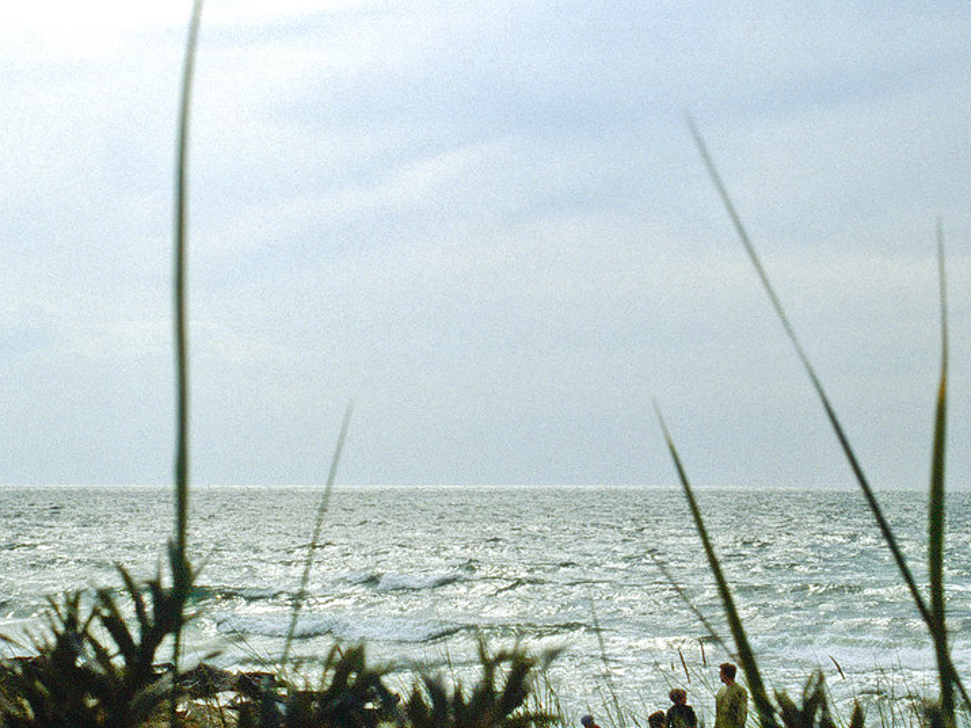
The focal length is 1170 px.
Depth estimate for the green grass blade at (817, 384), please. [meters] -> 0.688 metres or so.
